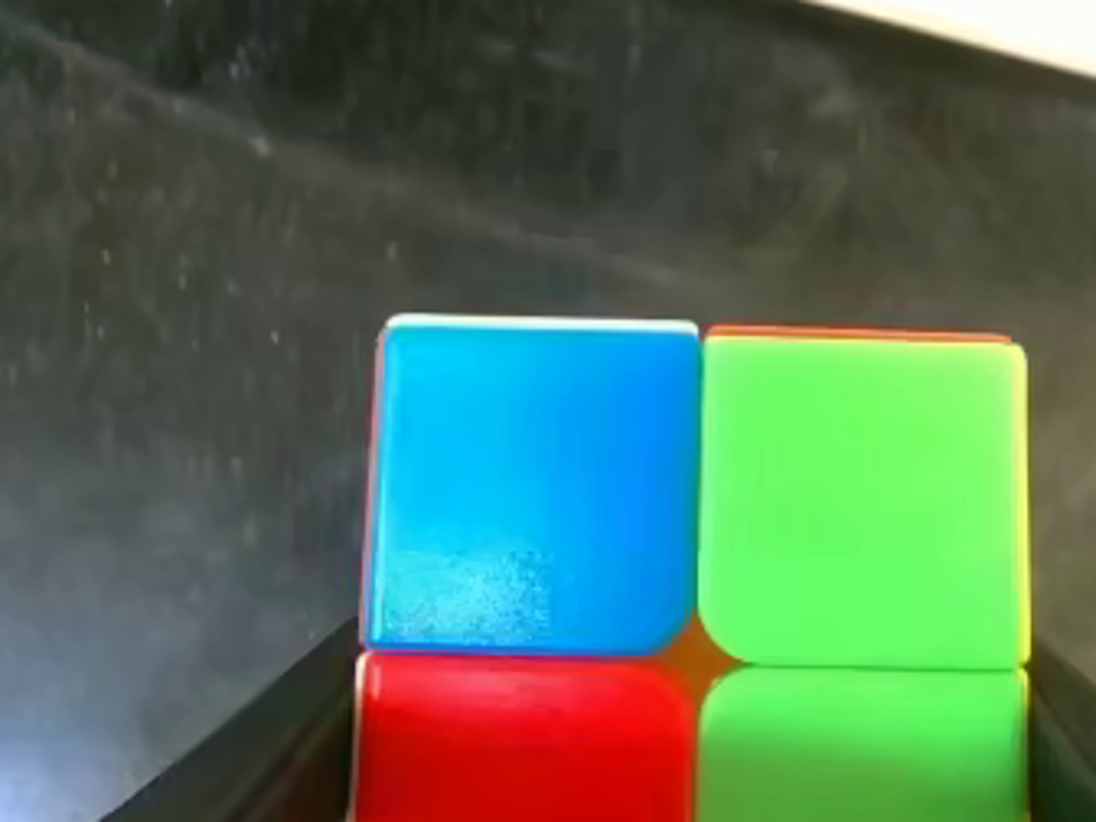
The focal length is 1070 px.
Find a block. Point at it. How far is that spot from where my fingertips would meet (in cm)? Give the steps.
Where the fingertips would meet: at (695, 641), depth: about 9.9 cm
Block: at (536, 412), depth: about 8.0 cm
Ahead = object depth - fingertip depth = 8.0 - 9.9 = -1.9 cm
Right of the fingertips: about -1.2 cm
Down from the fingertips: about -2.3 cm
Total distance = sqrt(ahead^2 + right^2 + down^2) = sqrt((-1.9)^2 + (-1.2)^2 + (-2.3)^2) = 3.2 cm
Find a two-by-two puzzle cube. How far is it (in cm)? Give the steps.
Pixel: (657, 494)
Opposite edges: (366, 602), (1025, 611)
Apparent size = sqrt((1025 - 366)^2 + (611 - 602)^2) = 659 px
Physical size: about 4.8 cm
Distance from the camera = focal length * physical size / apparent size = 1070 * 4.8 / 659 = 7.8 cm
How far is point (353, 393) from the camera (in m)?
0.24
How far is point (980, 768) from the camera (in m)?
0.08
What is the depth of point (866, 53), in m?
0.30
